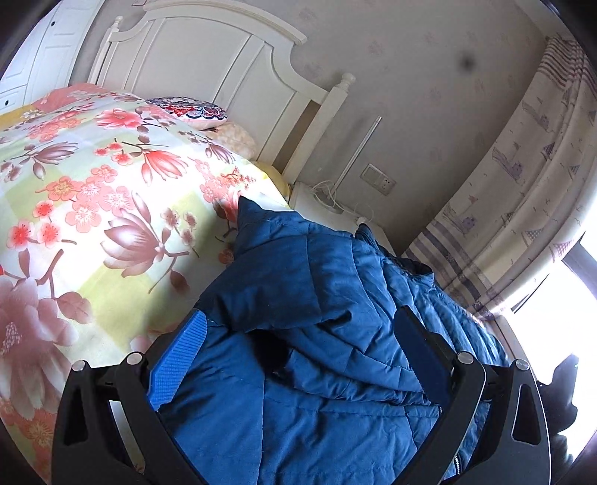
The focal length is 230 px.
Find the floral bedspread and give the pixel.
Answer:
(93, 186)

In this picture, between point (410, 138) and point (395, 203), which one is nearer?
point (410, 138)

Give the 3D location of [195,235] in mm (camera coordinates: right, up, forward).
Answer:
(-99, 10, 200)

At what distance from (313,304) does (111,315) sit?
0.129 metres

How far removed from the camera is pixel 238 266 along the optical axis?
0.556ft

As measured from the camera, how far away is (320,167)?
40.08 inches

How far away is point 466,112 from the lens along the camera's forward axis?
788 mm

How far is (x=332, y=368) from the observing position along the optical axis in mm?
130

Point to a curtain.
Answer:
[522,186]

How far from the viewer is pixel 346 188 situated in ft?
3.507

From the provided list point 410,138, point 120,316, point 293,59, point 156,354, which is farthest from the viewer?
point 410,138

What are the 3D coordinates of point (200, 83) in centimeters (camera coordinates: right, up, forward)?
(-46.5, 75.8, 78.7)

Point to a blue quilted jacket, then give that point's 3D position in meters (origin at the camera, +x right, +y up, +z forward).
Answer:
(317,269), at (0.012, -0.017, 0.167)

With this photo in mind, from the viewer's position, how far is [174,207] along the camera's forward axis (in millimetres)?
186

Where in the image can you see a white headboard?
(209,56)

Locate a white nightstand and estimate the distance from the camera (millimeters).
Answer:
(320, 208), 911 millimeters

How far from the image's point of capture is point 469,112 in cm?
78.3

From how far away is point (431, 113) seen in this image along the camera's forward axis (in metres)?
0.834

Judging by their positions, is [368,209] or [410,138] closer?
[410,138]

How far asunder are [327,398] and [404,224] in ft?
3.858

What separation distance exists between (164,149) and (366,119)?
37.02 inches

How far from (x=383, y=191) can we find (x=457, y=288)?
1.926 ft
